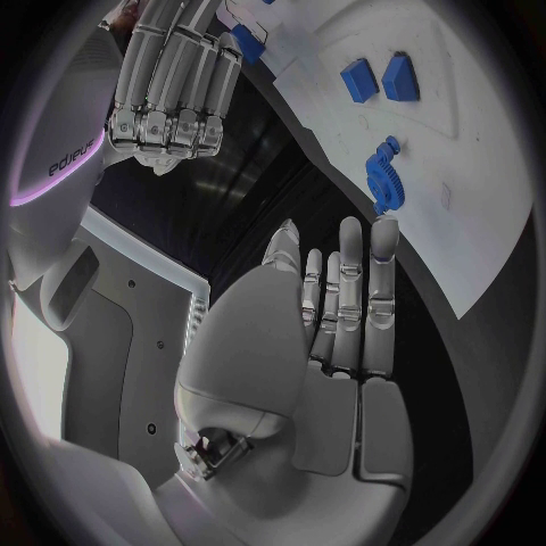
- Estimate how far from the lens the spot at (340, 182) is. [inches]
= 15.0
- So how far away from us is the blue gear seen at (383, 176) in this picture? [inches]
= 5.0
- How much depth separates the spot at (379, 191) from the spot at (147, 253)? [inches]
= 38.6
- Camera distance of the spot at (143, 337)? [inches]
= 38.4
